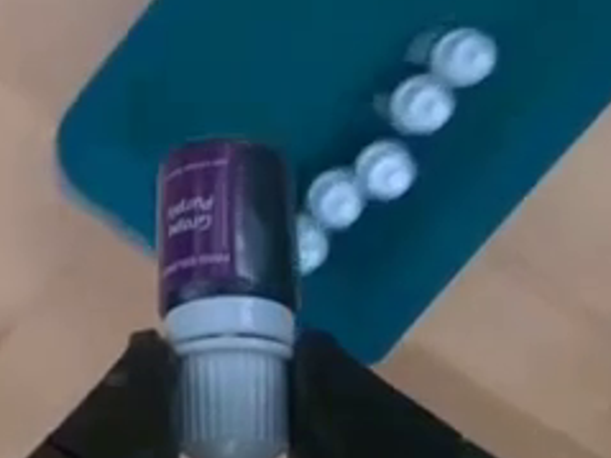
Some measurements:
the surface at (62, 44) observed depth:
0.30 m
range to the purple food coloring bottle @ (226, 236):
0.11 m
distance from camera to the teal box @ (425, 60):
0.30 m
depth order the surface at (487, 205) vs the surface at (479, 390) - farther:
the surface at (479, 390)
